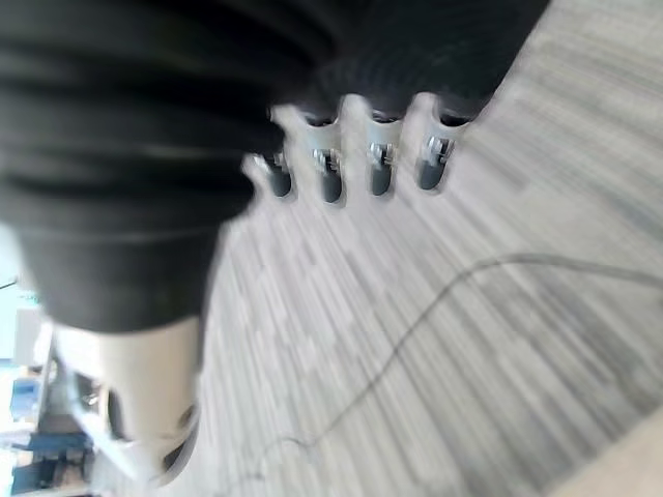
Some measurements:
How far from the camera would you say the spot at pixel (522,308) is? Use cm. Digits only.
64.9

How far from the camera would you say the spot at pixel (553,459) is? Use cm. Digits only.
57.8

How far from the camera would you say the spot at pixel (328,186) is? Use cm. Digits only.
19.4

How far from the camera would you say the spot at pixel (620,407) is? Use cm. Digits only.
52.2

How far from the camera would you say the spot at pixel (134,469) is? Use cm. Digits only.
7.0

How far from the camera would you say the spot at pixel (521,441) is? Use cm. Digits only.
61.8

